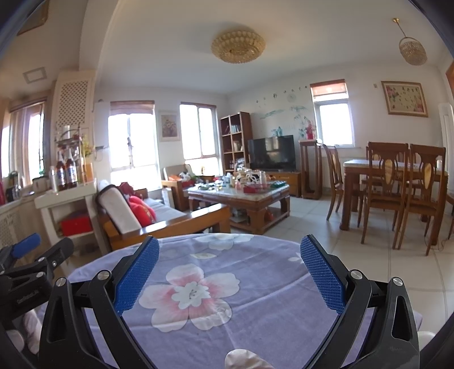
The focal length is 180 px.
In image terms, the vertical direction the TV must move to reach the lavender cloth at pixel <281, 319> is down.
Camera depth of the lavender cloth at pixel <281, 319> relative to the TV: closer.
